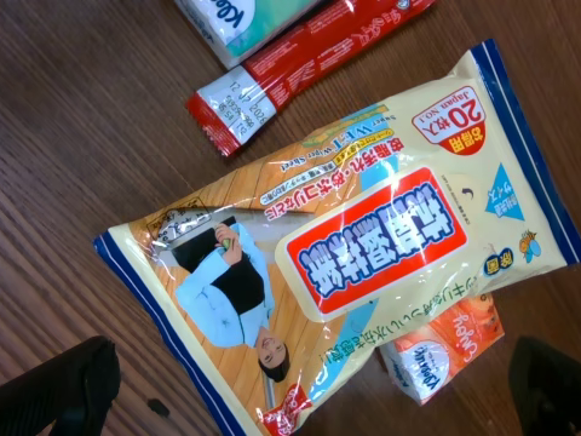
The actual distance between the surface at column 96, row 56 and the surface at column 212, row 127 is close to 0.06 m.
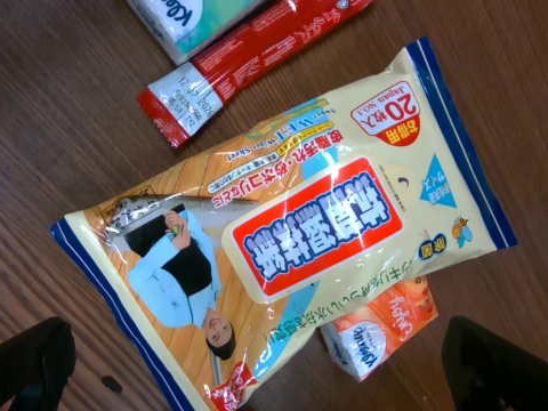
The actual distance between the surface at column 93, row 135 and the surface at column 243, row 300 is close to 0.12 m.
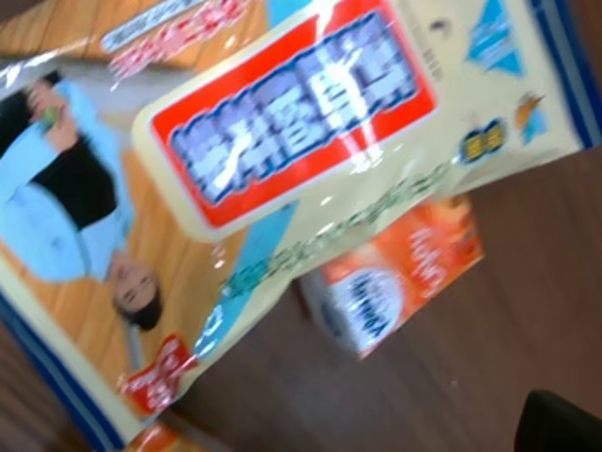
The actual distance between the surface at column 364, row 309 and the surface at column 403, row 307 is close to 0.02 m.
